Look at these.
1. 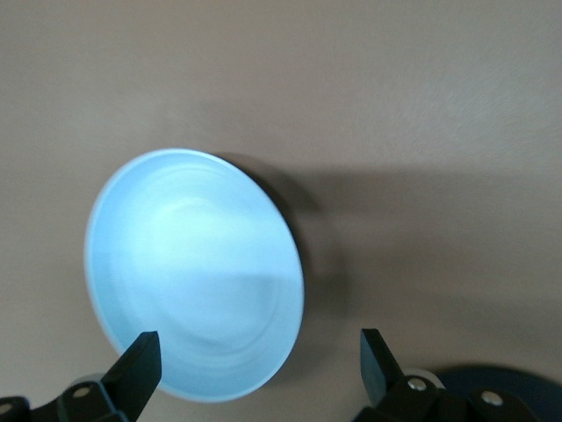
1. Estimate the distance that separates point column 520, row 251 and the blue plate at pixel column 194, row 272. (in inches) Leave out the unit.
9
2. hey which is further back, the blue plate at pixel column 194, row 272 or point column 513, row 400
blue plate at pixel column 194, row 272
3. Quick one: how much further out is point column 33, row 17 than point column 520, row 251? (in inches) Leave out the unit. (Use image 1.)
4
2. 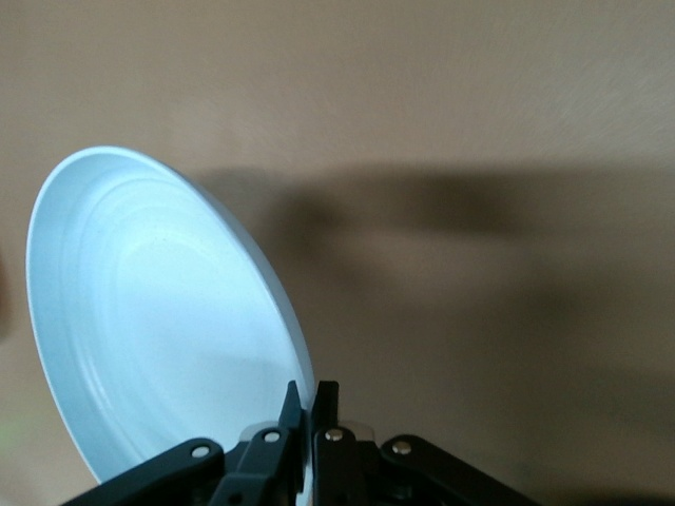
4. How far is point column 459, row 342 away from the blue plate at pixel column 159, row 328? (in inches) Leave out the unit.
6
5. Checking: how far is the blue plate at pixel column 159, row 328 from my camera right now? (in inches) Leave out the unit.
8
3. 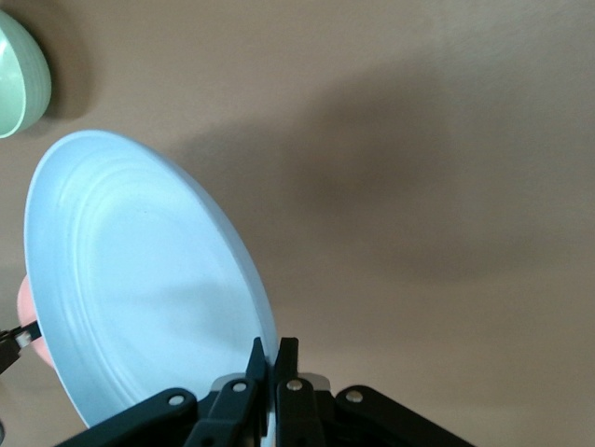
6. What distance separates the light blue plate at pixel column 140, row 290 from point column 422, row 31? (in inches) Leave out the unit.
11
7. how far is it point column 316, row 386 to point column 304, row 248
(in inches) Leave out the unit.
10
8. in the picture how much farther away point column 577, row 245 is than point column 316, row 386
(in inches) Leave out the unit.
7
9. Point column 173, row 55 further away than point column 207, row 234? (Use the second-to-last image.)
Yep.
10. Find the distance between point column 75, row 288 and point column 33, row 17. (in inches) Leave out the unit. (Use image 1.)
10
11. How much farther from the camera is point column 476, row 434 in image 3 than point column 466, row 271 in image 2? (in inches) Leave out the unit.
8
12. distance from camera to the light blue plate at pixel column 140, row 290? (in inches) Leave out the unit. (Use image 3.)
9
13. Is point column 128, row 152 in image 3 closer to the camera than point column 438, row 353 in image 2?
Yep.
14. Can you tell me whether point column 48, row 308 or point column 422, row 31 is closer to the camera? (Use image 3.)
point column 48, row 308
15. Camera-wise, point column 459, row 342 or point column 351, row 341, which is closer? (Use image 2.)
point column 459, row 342
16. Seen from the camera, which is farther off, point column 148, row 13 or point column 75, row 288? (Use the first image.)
point column 75, row 288
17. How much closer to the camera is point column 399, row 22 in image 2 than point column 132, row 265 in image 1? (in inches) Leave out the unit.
4
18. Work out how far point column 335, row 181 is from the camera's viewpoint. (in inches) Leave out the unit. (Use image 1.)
9
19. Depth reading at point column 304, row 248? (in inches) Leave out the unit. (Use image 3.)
15
